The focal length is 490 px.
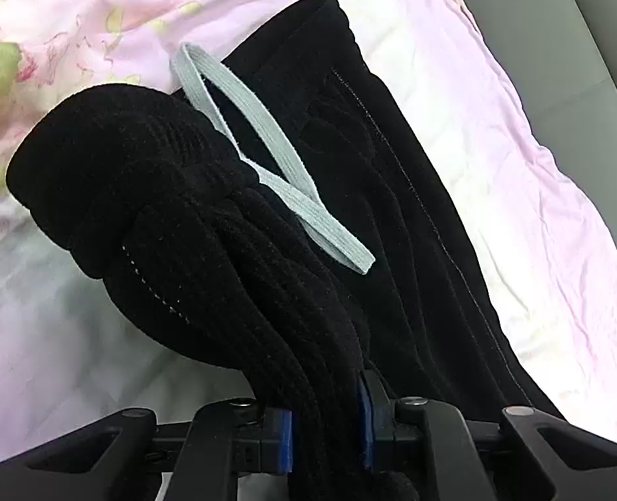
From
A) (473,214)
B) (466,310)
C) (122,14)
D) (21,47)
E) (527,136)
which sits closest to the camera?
(21,47)

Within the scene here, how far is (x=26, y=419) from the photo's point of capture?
166 mm

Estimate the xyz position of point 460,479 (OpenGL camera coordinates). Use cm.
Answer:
(2.5, -3.7, -7.1)

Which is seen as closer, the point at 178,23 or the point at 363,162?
the point at 178,23

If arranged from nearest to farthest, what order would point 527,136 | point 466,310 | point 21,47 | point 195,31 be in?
point 21,47 < point 195,31 < point 466,310 < point 527,136

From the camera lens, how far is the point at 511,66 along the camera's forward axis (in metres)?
1.02

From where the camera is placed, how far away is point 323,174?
0.34 m

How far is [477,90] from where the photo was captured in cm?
73.4

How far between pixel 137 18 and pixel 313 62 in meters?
0.15

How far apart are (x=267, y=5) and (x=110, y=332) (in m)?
0.30

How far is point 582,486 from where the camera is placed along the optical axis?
60 mm

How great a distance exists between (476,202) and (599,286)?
19.11 inches

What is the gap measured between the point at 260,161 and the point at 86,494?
0.850ft

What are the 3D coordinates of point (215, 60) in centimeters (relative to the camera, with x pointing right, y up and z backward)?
(-6.2, 12.4, -30.0)

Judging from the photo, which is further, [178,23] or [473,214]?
[473,214]

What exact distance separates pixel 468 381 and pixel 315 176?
0.25 metres

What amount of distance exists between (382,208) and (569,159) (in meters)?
0.92

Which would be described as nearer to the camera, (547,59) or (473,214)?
(473,214)

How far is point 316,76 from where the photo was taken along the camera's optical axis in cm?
36.8

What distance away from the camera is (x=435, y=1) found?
723 mm

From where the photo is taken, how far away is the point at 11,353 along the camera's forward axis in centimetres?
17.1

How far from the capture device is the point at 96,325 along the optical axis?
0.20 m

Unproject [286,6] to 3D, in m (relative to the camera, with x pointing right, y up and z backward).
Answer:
(-0.022, 0.216, -0.397)
